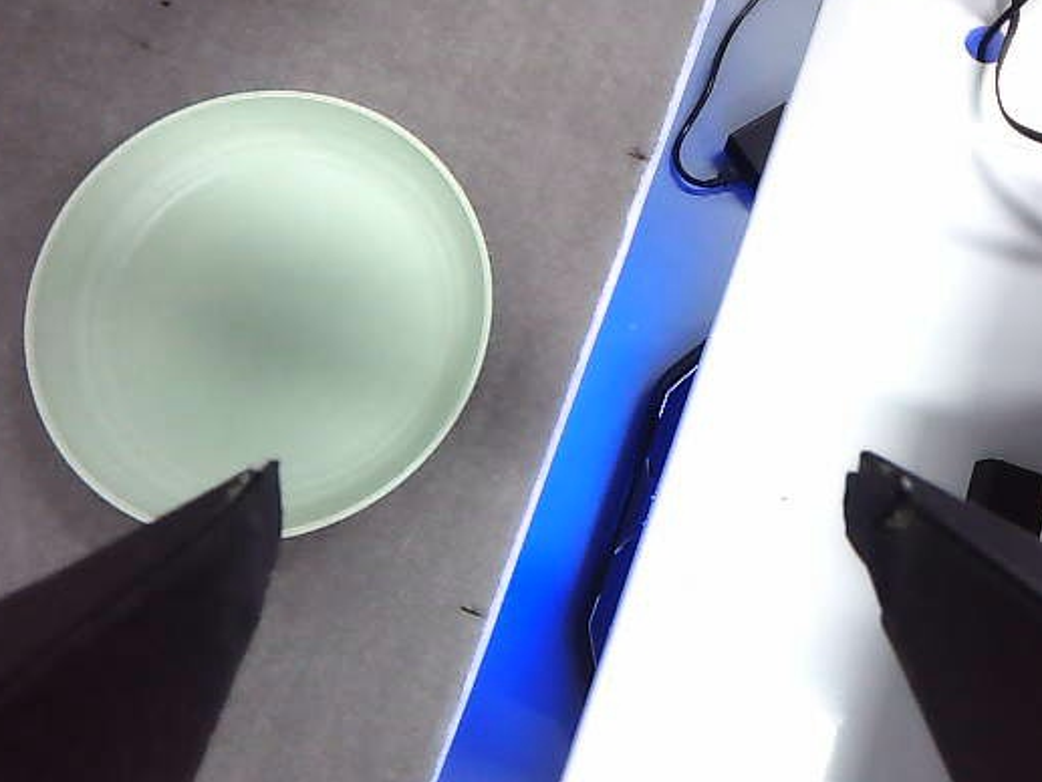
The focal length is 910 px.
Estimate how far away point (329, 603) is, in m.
0.392
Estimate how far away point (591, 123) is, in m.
0.445
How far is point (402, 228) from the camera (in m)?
0.428
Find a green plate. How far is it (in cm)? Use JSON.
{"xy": [258, 289], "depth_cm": 42.3}
